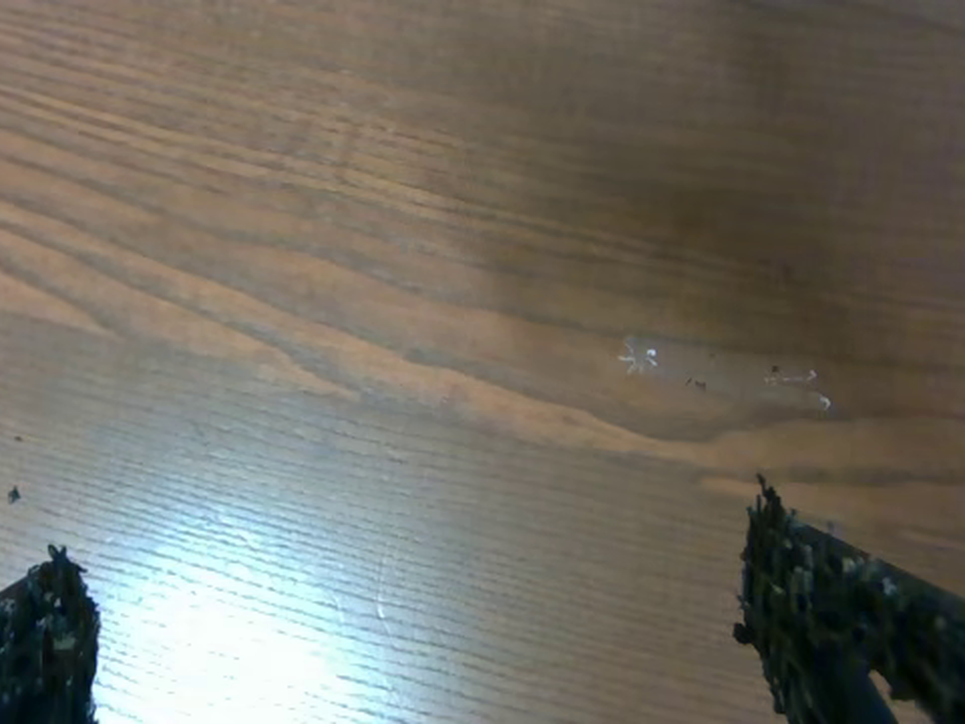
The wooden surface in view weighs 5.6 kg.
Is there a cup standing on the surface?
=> No, there isn't.
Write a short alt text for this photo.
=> Bare wooden surface between two dark, ragged gripper tips
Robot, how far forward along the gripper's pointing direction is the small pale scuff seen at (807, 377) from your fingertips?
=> 157 mm.
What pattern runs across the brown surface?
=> Streaky, wavy wood grain
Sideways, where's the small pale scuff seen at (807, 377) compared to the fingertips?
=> Right by 160 mm.
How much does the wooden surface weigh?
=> The wooden surface weighs 5.6 kg.
